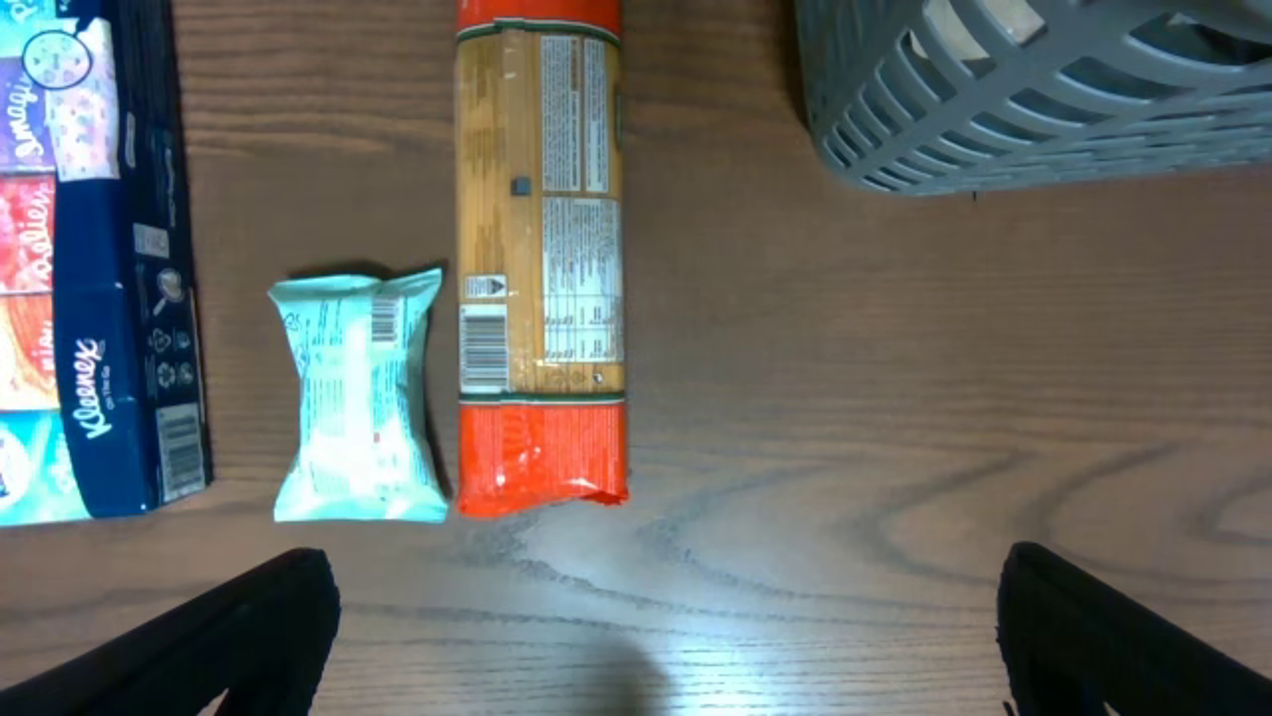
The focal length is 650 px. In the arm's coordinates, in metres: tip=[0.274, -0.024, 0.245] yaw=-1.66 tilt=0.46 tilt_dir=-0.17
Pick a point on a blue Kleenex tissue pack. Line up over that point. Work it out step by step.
Blue Kleenex tissue pack: pixel (104, 426)
Going straight down, the gripper lands at: (619, 426)
Error right in the picture ≈ -0.235 m
Error up in the picture ≈ 0.001 m
Picture right, in the arm's axes = (cos(yaw), sin(yaw)) = (cos(-1.66), sin(-1.66)) = (-0.089, -0.996)
Picture up, in the arm's axes = (-sin(yaw), cos(yaw)) = (0.996, -0.089)
Move = error right * picture right + error up * picture up = -0.235 * (-0.089, -0.996) + 0.001 * (0.996, -0.089) = (0.022, 0.234) m
Goal = tip + move = (0.274, -0.024) + (0.022, 0.234) = (0.296, 0.210) m
Length of the move = sqrt(0.022^2 + 0.234^2) = 0.235 m
Lined up to begin with (within 0.02 m)? 0.235 >= 0.02, so no
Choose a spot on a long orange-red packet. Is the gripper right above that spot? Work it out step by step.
Long orange-red packet: pixel (537, 66)
Going straight down, the gripper lands at: (619, 426)
Error right in the picture ≈ -0.041 m
Error up in the picture ≈ 0.173 m
Picture right, in the arm's axes = (cos(yaw), sin(yaw)) = (cos(-1.66), sin(-1.66)) = (-0.089, -0.996)
Picture up, in the arm's axes = (-sin(yaw), cos(yaw)) = (0.996, -0.089)
Move = error right * picture right + error up * picture up = -0.041 * (-0.089, -0.996) + 0.173 * (0.996, -0.089) = (0.176, 0.025) m
Goal = tip + move = (0.274, -0.024) + (0.176, 0.025) = (0.450, 0.001) m
Length of the move = sqrt(0.176^2 + 0.025^2) = 0.178 m
Lined up (within 0.02 m)? 0.178 >= 0.02, so no
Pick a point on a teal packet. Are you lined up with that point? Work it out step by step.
Teal packet: pixel (354, 317)
Going straight down, the gripper lands at: (619, 426)
Error right in the picture ≈ -0.129 m
Error up in the picture ≈ 0.053 m
Picture right, in the arm's axes = (cos(yaw), sin(yaw)) = (cos(-1.66), sin(-1.66)) = (-0.089, -0.996)
Picture up, in the arm's axes = (-sin(yaw), cos(yaw)) = (0.996, -0.089)
Move = error right * picture right + error up * picture up = -0.129 * (-0.089, -0.996) + 0.053 * (0.996, -0.089) = (0.064, 0.124) m
Goal = tip + move = (0.274, -0.024) + (0.064, 0.124) = (0.338, 0.100) m
Length of the move = sqrt(0.064^2 + 0.124^2) = 0.140 m
Lined up (within 0.02 m)? 0.140 >= 0.02, so no
